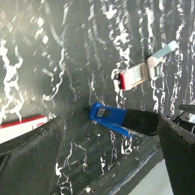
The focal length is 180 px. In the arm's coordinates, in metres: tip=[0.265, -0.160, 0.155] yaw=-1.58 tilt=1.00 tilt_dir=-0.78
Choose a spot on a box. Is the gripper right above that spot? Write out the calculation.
Box: at (15, 127)
Going straight down, the gripper lands at: (36, 95)
Error right in the image ≈ -0.036 m
Error up in the image ≈ -0.032 m
Image right, in the arm's axes = (cos(yaw), sin(yaw)) = (cos(-1.58), sin(-1.58)) = (-0.009, -1.000)
Image up, in the arm's axes = (-sin(yaw), cos(yaw)) = (1.000, -0.009)
Move = error right · image right + error up · image up = -0.036 · (-0.009, -1.000) + (-0.032) · (1.000, -0.009) = (-0.032, 0.036) m
Goal = tip + move = (0.265, -0.160) + (-0.032, 0.036) = (0.233, -0.124) m
Distance to move = √((-0.032)² + 0.036²) = 0.048 m
Lined up (within 0.02 m)? 0.048 ≥ 0.02, so no
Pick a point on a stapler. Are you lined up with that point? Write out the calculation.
Stapler: at (110, 116)
Going straight down, the gripper lands at: (36, 95)
Error right in the image ≈ 0.080 m
Error up in the image ≈ -0.033 m
Image right, in the arm's axes = (cos(yaw), sin(yaw)) = (cos(-1.58), sin(-1.58)) = (-0.009, -1.000)
Image up, in the arm's axes = (-sin(yaw), cos(yaw)) = (1.000, -0.009)
Move = error right · image right + error up · image up = 0.080 · (-0.009, -1.000) + (-0.033) · (1.000, -0.009) = (-0.034, -0.080) m
Goal = tip + move = (0.265, -0.160) + (-0.034, -0.080) = (0.231, -0.240) m
Distance to move = √((-0.034)² + (-0.080)²) = 0.087 m
Lined up (within 0.02 m)? 0.087 ≥ 0.02, so no
